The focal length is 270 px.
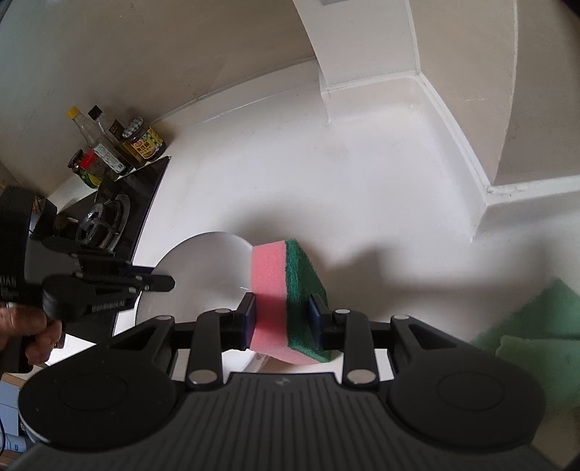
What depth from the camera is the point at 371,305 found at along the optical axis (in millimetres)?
245

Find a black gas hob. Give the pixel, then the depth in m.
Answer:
(108, 225), 0.444 m

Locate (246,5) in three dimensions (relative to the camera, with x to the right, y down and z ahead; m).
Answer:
(-0.065, -0.414, 0.356)

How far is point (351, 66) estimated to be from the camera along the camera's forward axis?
328 millimetres

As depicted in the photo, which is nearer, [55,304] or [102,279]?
[55,304]

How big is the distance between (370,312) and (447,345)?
18.6 cm

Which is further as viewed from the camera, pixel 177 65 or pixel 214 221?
pixel 177 65

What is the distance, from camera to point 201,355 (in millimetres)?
66

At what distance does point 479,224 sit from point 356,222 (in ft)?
0.457

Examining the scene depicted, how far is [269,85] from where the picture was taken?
50.2 cm

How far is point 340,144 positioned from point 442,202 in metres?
0.173

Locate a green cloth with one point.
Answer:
(536,326)

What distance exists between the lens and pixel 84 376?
1.82 inches

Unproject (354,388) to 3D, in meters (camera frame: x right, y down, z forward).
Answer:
(0.017, 0.036, 0.054)

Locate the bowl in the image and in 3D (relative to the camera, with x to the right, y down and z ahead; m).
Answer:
[203, 275], at (-0.077, 0.039, 0.254)

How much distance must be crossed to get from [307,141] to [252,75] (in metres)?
0.230

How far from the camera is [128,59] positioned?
43.5cm

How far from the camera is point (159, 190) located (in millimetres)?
500

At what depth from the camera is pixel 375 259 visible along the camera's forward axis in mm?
268

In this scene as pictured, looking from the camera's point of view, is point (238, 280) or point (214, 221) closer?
point (238, 280)
